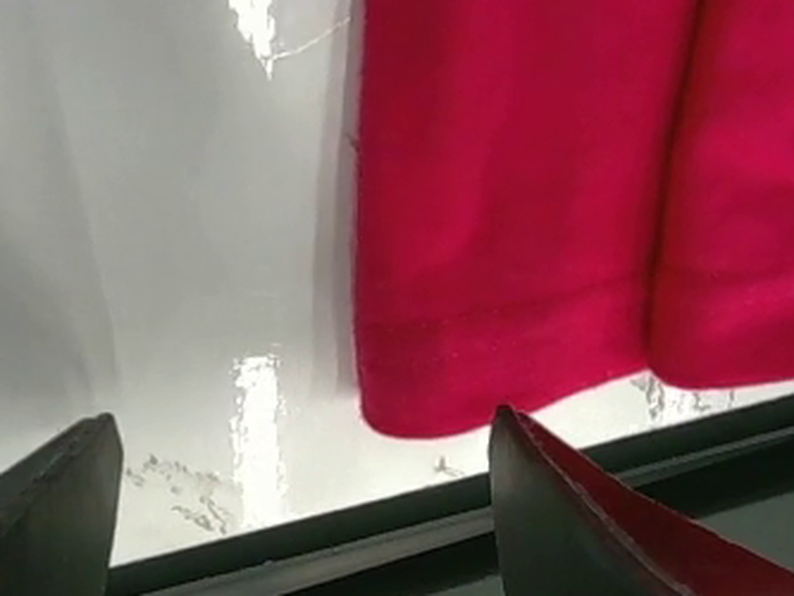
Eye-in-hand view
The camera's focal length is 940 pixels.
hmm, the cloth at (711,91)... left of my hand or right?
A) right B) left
A
